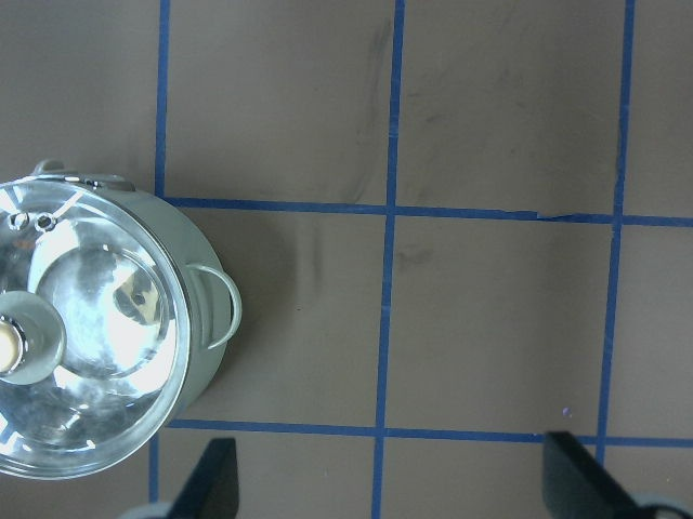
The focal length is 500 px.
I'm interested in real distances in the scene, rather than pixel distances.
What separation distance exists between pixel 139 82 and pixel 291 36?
165 millimetres

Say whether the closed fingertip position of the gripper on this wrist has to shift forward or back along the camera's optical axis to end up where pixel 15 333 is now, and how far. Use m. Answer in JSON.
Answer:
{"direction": "forward", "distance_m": 0.179}

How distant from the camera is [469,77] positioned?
51.5 cm

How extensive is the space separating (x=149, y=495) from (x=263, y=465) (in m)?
0.130

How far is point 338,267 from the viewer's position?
1.731 feet

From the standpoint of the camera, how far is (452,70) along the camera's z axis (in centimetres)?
51.4

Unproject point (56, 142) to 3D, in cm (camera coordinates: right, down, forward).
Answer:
(-30.9, -11.9, 52.0)

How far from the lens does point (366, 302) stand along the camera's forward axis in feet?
1.738

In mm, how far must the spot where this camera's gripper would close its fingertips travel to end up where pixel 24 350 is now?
297

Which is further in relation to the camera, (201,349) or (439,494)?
(439,494)

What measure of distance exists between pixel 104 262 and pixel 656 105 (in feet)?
1.856

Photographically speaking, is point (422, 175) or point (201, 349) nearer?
point (201, 349)

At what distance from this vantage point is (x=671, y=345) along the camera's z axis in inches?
20.86

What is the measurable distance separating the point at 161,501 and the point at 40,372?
0.864ft

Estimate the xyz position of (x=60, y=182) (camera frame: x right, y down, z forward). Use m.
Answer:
(-0.232, -0.059, 0.395)

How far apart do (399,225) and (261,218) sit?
144 millimetres

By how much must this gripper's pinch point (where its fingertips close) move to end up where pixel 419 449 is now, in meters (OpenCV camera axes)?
(0.061, 0.148, 0.379)

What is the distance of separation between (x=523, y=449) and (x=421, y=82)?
40.4cm

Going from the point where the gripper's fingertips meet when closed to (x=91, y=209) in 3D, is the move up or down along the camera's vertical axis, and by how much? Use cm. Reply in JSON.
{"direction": "up", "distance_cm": 9.8}

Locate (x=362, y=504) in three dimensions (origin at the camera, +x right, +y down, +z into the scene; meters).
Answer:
(0.010, 0.270, 0.543)

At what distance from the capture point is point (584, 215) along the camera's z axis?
523 mm

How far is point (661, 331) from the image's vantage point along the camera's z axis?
1.736 feet

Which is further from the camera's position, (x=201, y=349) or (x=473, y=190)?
(x=473, y=190)

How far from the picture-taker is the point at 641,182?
52.0cm

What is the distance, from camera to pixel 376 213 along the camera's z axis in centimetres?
52.4
